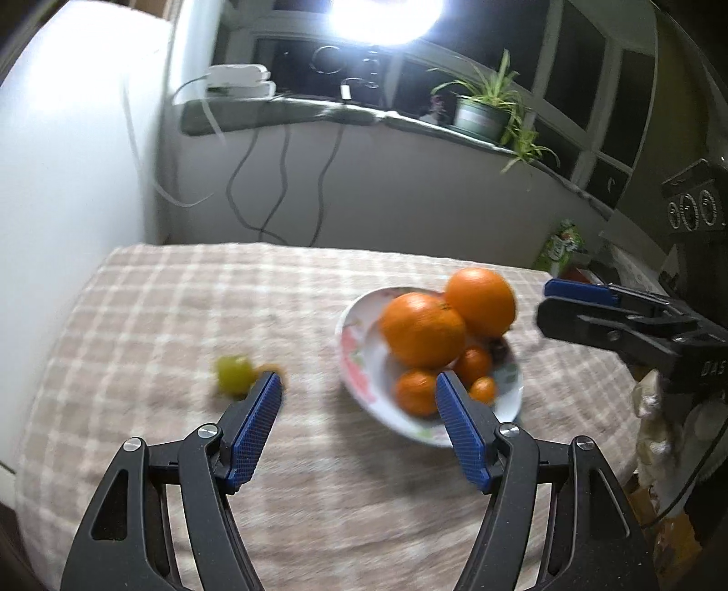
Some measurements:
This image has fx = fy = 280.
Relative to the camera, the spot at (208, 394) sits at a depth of 19 centimeters.
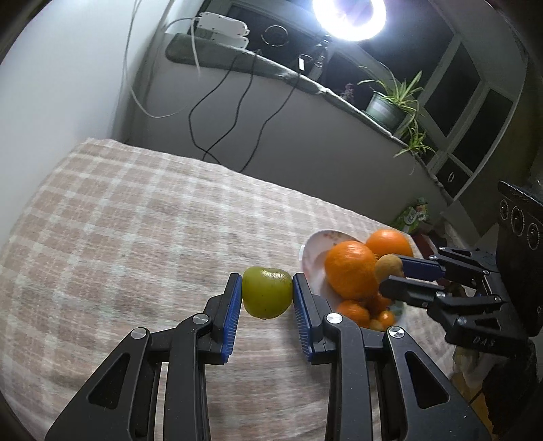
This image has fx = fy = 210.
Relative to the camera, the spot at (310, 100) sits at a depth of 49 centimeters.
